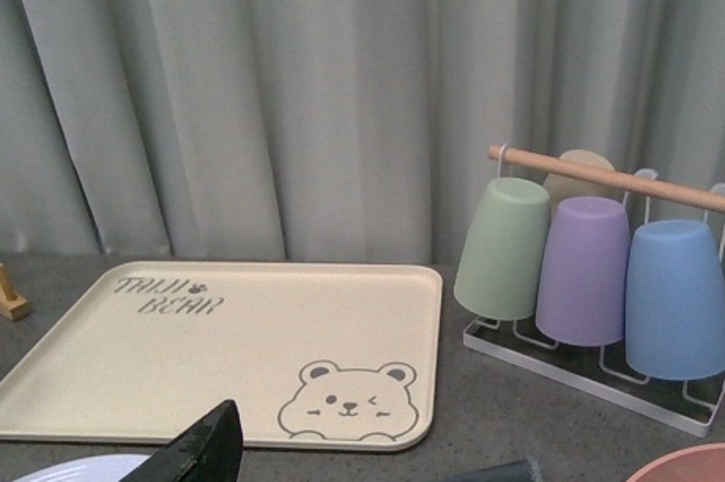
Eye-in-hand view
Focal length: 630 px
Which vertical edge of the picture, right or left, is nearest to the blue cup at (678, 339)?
right
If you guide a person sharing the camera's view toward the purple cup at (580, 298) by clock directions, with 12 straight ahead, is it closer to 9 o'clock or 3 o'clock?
3 o'clock
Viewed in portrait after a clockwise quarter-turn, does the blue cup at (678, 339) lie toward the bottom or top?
bottom
